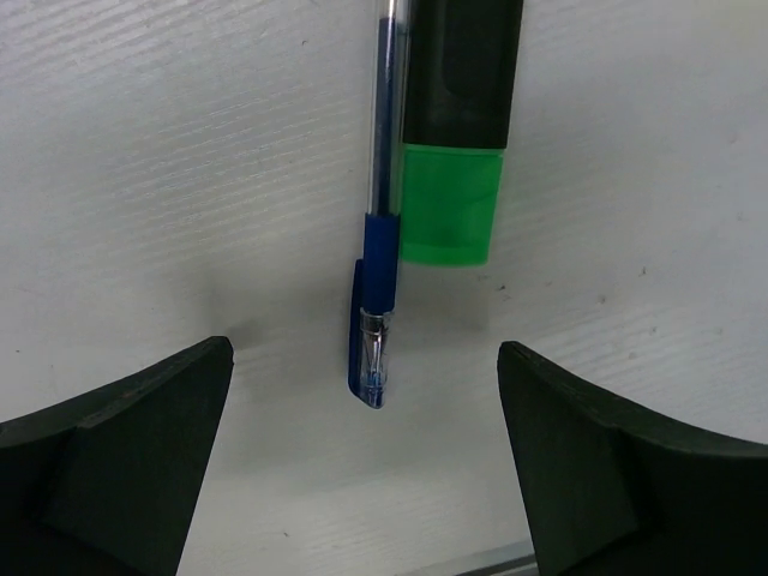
[request] Along the gripper's forward direction, how far do the fingertips have left to the blue pen at column 375, row 287? In centimetres, please. Digits only.
[reply] 0.9
[request] aligned with the blue pen at column 375, row 287 within 0.96 cm?
[reply] No
